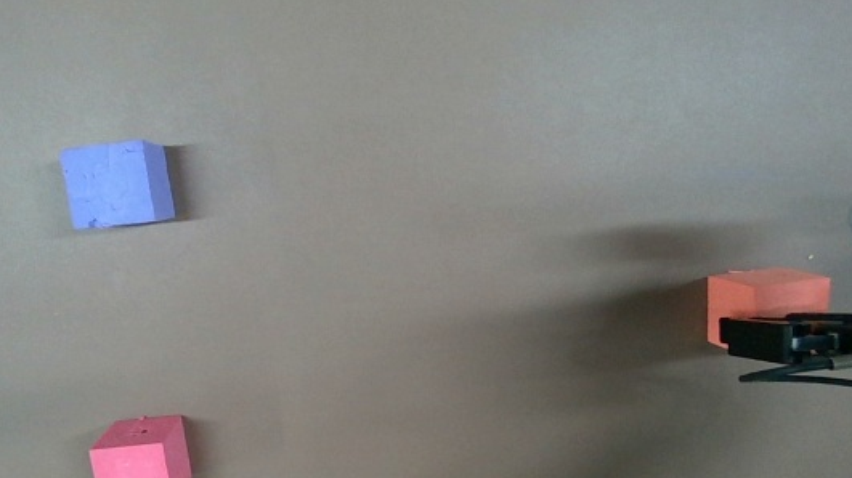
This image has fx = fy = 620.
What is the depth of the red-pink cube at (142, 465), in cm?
49.5
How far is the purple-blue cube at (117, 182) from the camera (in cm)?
43.9
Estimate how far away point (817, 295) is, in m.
0.48
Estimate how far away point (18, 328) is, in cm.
53.0
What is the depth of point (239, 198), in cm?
51.2
